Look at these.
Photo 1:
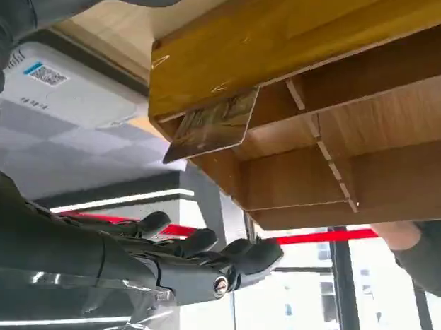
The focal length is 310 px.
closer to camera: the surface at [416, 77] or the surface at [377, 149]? The surface at [416, 77]
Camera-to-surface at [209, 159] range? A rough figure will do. 267 millimetres
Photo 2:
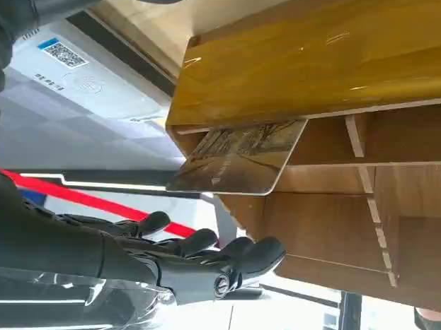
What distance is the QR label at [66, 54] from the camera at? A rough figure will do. 190 millimetres
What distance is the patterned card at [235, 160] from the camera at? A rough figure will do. 132 millimetres
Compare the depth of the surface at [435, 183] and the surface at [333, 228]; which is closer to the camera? The surface at [435, 183]
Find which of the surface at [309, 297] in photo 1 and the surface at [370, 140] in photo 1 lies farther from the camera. The surface at [309, 297] in photo 1
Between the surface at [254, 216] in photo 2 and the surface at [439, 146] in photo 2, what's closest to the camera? The surface at [439, 146] in photo 2
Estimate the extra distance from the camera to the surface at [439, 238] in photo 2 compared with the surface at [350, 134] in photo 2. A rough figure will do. 81 millimetres
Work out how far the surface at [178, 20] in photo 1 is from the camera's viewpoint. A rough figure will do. 217 millimetres
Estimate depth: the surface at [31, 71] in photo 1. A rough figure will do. 212 millimetres
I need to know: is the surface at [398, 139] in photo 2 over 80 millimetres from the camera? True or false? True
